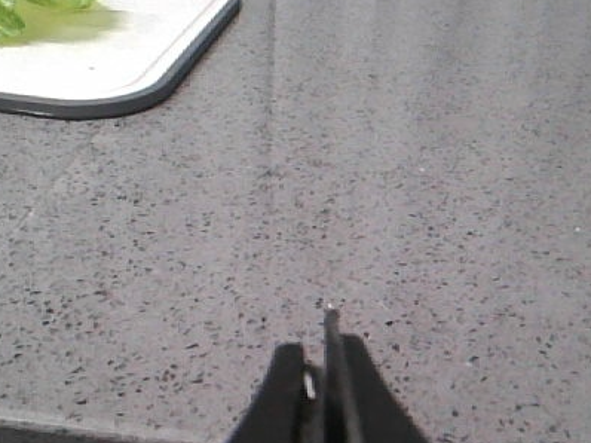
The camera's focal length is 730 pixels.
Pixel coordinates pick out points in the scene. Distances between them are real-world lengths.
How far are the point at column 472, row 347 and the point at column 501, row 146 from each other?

Around 15 centimeters, point to point.

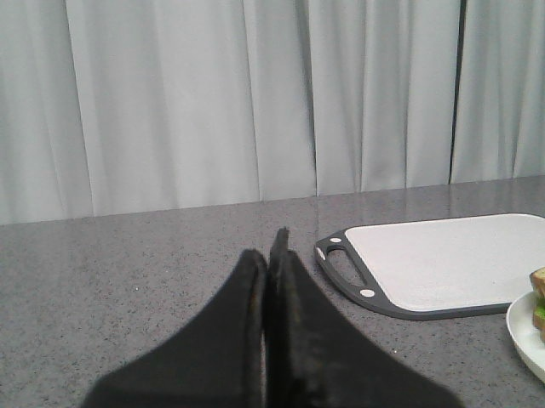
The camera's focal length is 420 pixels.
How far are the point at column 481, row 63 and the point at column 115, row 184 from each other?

Around 74 centimeters, point to point.

